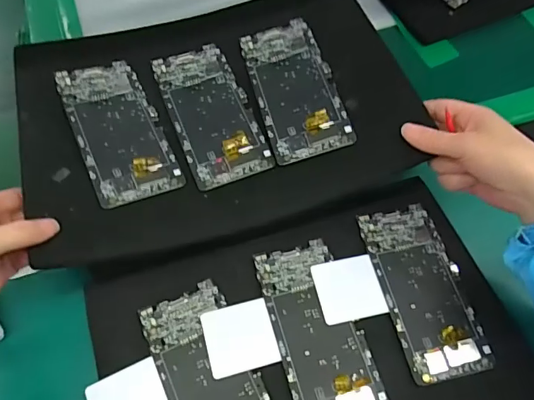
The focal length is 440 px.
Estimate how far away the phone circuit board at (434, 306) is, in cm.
39.8
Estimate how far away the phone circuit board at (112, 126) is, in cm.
40.2
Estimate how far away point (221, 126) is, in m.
0.420
